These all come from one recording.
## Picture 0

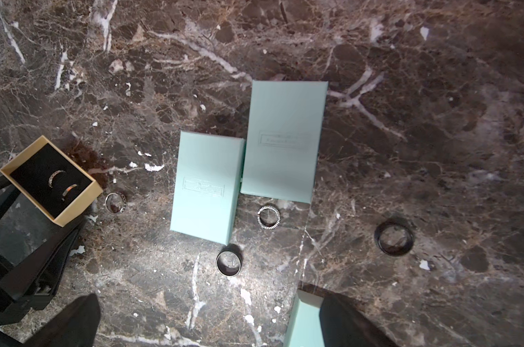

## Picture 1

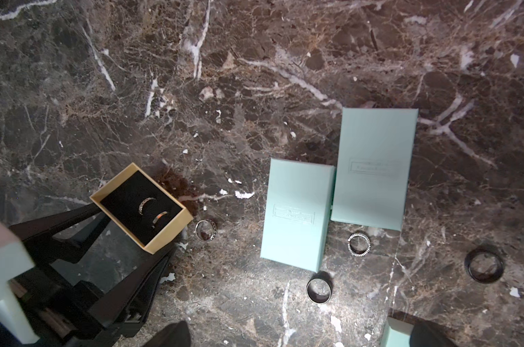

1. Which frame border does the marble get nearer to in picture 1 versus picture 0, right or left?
right
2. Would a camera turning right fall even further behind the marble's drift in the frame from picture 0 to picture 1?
no
